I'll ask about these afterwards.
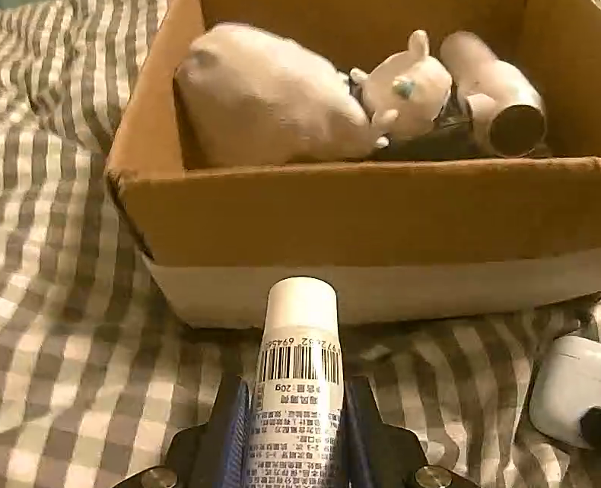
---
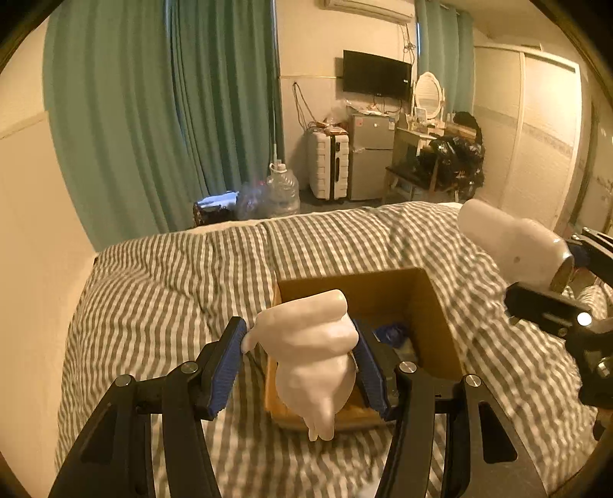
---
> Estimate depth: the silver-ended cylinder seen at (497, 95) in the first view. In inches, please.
8.3 inches
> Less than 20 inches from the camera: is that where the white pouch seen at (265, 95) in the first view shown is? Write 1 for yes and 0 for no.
1
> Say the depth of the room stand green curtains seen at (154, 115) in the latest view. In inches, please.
45.6 inches
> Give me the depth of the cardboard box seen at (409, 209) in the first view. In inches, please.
5.4 inches
